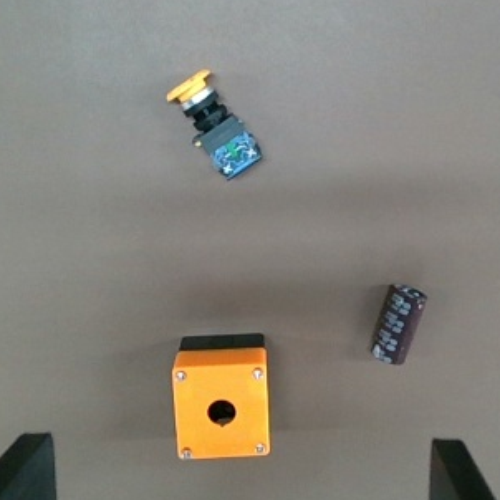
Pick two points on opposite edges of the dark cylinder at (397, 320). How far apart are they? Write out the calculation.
Physical span ≈ 6.8 cm
Opposite edges: (383, 362), (409, 287)
Span in pixels = √((409 - 383)² + (362 - 287)²) = 79 px
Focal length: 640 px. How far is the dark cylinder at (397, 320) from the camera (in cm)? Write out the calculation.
Depth = focal length × physical span / span in pixels = 640 × 6.8 / 79 = 55.1 cm
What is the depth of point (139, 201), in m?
0.518
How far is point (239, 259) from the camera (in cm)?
53.3
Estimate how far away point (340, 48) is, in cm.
50.0
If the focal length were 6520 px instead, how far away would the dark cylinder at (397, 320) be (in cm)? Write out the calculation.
Depth = focal length × physical span / span in pixels = 6520 × 6.8 / 79 = 561.2 cm
